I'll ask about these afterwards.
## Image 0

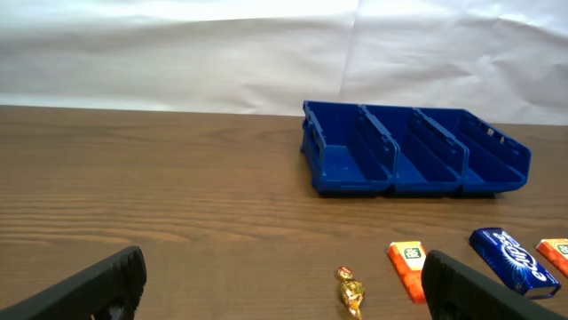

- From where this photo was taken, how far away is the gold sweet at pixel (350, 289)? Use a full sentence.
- From the viewpoint of this photo, the gold sweet at pixel (350, 289) is 0.261 m away.
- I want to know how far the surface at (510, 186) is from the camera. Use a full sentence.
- Measured from the camera, the surface at (510, 186) is 0.400 m away.
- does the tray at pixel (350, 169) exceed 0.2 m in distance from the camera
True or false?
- true
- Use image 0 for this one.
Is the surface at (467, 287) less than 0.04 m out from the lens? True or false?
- false
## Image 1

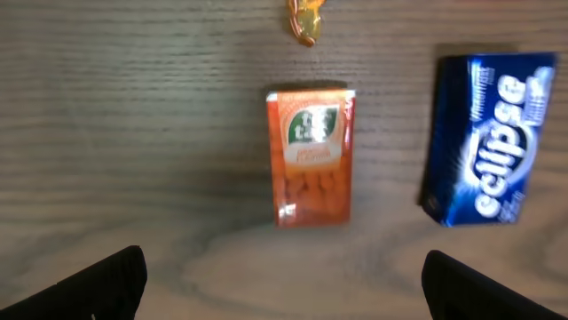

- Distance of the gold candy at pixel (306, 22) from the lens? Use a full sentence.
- Seen from the camera, the gold candy at pixel (306, 22) lies at a depth of 0.121 m.
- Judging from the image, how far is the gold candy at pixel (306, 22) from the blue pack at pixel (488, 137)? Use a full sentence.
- The segment joining the gold candy at pixel (306, 22) and the blue pack at pixel (488, 137) has a length of 0.089 m.
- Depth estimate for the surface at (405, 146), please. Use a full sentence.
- The camera is separated from the surface at (405, 146) by 0.142 m.
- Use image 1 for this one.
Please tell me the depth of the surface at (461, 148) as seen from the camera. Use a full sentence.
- Along the camera's viewing axis, the surface at (461, 148) is 0.121 m out.
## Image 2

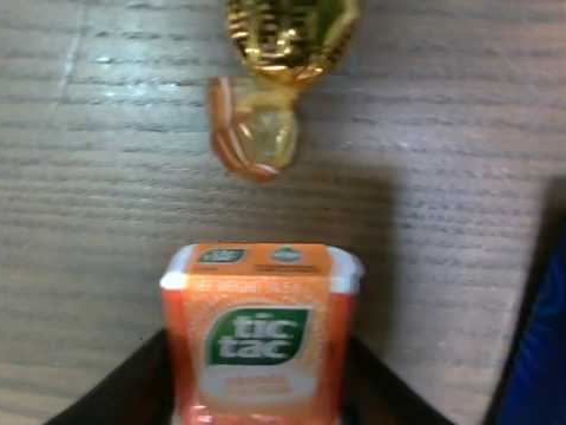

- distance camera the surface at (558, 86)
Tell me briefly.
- The depth at the surface at (558, 86) is 0.078 m.
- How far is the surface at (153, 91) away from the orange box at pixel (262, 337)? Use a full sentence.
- distance from the surface at (153, 91) to the orange box at pixel (262, 337) is roughly 0.053 m
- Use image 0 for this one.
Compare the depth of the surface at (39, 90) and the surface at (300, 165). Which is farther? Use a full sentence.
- Between the surface at (39, 90) and the surface at (300, 165), the object deeper in the scene is the surface at (39, 90).
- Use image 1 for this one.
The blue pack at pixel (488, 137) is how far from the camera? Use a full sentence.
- From where the picture was taken, the blue pack at pixel (488, 137) is about 0.118 m away.
